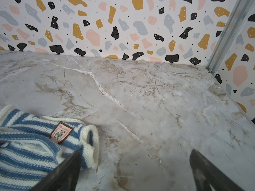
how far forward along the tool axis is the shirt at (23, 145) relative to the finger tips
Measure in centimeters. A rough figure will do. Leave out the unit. 7
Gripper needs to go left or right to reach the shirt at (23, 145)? left
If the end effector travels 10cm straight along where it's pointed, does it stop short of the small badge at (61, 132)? No
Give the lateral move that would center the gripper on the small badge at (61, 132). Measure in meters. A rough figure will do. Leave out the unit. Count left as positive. +0.13
